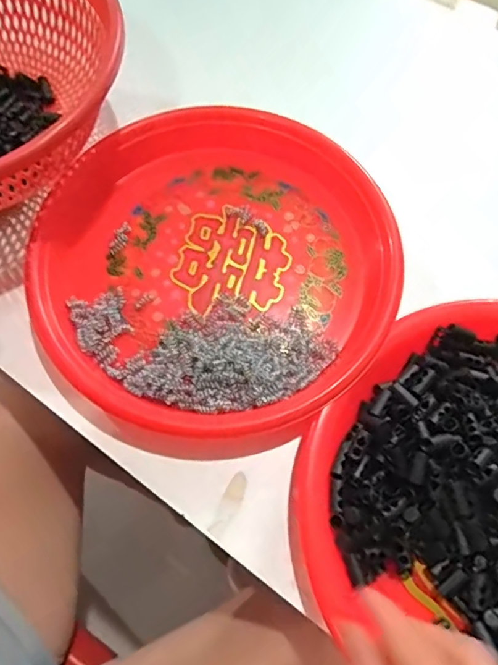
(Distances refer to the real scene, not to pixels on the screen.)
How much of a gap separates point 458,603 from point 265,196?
0.298 metres

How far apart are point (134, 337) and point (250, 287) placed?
90 millimetres

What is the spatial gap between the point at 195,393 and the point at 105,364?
65 mm

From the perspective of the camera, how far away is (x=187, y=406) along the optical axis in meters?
0.323

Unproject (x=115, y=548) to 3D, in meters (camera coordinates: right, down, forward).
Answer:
(-0.192, 0.308, 0.712)

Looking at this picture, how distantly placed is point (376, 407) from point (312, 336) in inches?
2.55

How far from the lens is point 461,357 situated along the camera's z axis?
1.084ft

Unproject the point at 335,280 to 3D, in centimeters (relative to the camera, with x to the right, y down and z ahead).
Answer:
(6.3, -3.8, 36.3)

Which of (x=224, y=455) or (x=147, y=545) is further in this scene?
(x=147, y=545)

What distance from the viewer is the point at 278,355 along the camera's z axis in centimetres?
33.3

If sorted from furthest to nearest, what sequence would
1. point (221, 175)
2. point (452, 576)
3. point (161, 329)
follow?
point (221, 175), point (161, 329), point (452, 576)

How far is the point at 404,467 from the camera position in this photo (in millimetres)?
294

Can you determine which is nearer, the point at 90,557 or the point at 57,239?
the point at 57,239

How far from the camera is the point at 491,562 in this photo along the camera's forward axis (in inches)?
11.37

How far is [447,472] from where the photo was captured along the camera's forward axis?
29.3cm

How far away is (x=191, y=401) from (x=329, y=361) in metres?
0.096

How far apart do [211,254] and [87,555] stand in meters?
0.543

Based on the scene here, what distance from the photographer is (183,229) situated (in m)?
0.375

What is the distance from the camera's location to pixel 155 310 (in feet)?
1.154

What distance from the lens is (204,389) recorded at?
32.3 centimetres

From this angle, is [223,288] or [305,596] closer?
[305,596]

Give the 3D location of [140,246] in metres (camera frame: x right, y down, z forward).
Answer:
(-0.082, -0.065, 0.368)

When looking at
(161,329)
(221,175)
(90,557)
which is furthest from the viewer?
(90,557)
